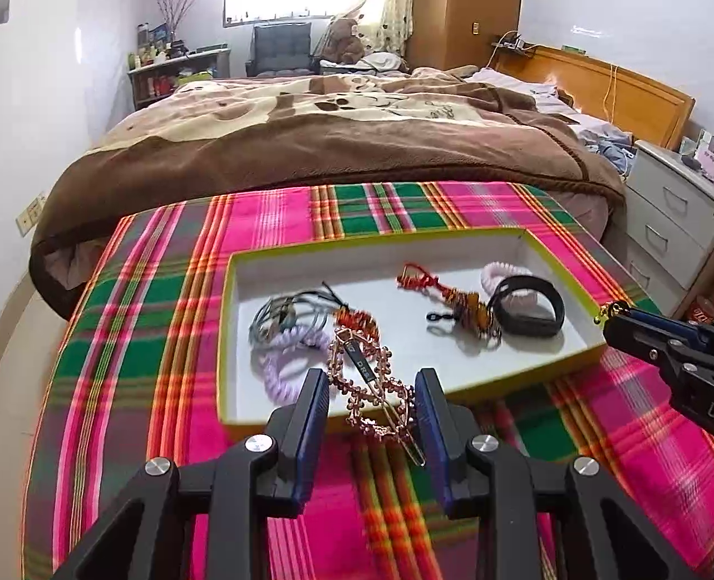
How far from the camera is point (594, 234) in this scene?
2.905 ft

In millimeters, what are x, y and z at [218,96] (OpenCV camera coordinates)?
(-538, -734, 1079)

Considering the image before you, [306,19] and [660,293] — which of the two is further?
[306,19]

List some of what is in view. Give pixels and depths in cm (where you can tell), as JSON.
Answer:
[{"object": "red-amber charm", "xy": [461, 304], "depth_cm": 23.9}, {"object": "lilac coil tie", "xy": [280, 365]}, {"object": "yellow-edged white tray", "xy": [539, 377], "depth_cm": 20.3}, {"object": "pink coil tie", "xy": [500, 274]}, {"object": "rose-gold beaded hair clip", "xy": [369, 385]}, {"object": "black band", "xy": [528, 310]}]

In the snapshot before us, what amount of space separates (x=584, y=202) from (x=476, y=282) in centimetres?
79.3

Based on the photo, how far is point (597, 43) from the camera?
1.09 meters

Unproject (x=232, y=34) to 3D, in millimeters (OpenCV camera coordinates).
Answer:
(-1048, -2076, 2078)

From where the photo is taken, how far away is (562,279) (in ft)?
0.89

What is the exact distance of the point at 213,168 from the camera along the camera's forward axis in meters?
0.64

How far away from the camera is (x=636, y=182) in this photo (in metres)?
0.78

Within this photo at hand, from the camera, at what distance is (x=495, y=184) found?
0.46m

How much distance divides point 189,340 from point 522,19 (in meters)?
2.64

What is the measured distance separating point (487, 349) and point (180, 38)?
10.177 feet

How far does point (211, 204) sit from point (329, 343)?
0.27m

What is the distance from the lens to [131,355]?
222 millimetres

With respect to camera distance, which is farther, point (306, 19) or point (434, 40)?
point (306, 19)

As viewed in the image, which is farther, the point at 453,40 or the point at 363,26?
the point at 363,26

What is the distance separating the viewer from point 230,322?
0.754 feet
